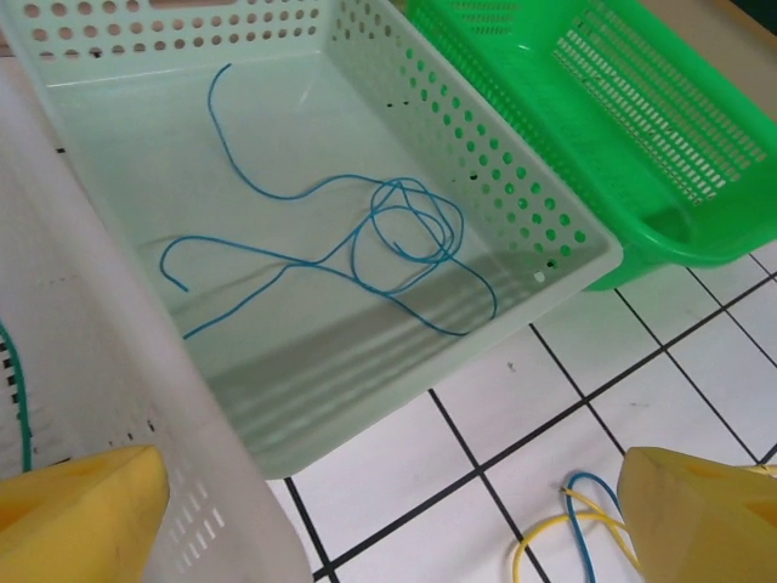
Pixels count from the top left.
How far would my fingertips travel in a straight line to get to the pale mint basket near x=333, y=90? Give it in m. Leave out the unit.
0.392

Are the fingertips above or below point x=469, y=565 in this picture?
above

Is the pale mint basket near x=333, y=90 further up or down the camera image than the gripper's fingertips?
up

